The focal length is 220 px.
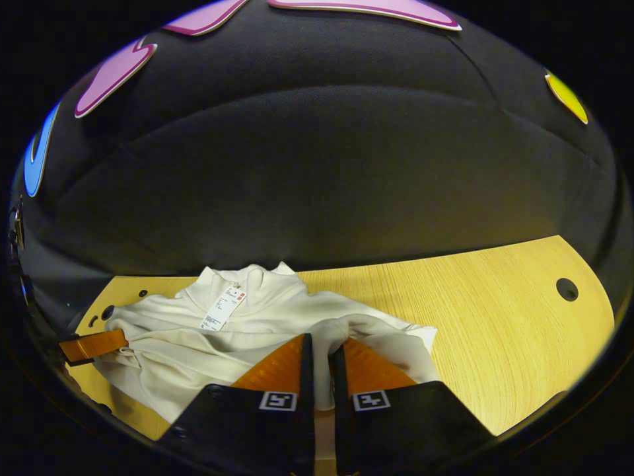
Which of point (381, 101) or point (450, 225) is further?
point (450, 225)

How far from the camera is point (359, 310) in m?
0.213

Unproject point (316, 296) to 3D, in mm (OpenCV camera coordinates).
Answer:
(0, 79, 243)

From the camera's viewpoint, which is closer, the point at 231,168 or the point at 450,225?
the point at 231,168

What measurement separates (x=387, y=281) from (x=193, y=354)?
0.860 ft

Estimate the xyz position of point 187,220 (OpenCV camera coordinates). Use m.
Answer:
(-0.160, -0.025, 0.226)

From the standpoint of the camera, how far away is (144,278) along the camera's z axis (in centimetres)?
34.2

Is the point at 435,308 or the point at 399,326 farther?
the point at 435,308

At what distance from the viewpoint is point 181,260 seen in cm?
29.3

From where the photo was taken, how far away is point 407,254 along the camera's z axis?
0.285m

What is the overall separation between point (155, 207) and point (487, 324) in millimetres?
424

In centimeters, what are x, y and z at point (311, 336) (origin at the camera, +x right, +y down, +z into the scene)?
(-0.4, 7.6, 13.1)

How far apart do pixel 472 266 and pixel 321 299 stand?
224 millimetres

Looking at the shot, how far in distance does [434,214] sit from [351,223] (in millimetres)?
102

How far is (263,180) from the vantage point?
191 millimetres

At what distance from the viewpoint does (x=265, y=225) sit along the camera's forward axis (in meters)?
0.238

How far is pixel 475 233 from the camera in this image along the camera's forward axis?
0.805 ft

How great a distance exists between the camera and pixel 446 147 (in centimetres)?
15.7

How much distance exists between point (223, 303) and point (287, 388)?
22.1cm

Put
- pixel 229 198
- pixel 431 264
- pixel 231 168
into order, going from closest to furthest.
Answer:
pixel 231 168 → pixel 229 198 → pixel 431 264

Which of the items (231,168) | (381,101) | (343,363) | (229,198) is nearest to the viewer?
(343,363)

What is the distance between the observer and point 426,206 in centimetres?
21.4

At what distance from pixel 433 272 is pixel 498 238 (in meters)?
0.143
